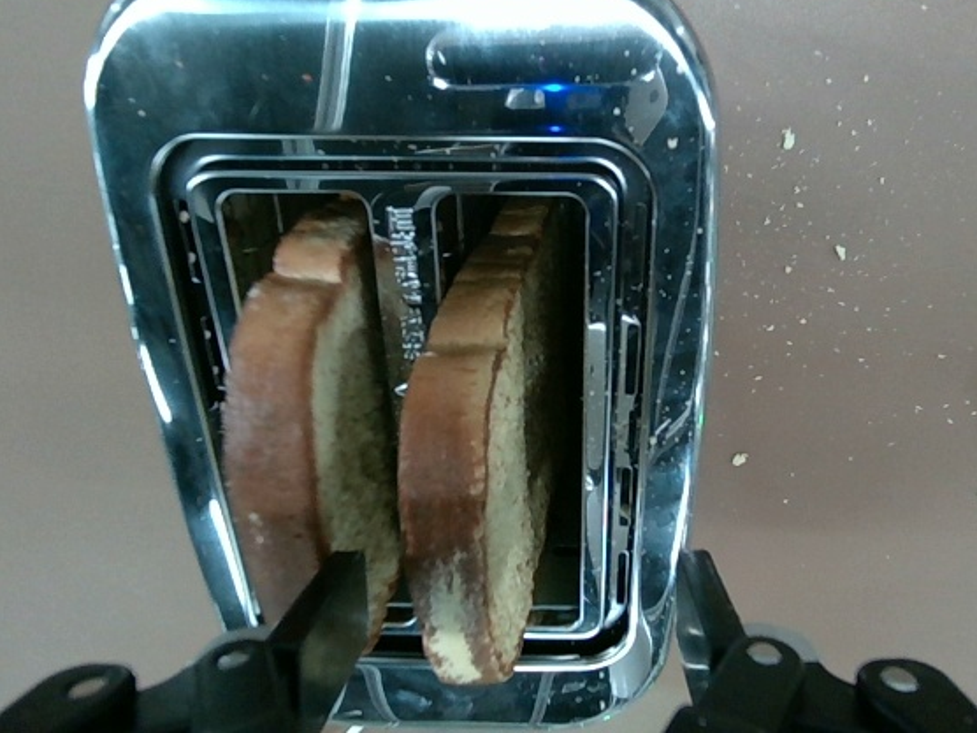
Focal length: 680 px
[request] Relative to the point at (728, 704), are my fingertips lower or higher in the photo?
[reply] higher
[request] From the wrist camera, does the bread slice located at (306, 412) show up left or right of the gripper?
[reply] left
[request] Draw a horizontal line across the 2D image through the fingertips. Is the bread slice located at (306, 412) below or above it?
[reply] above
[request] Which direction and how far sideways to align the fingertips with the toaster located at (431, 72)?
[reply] left 0.7 inches
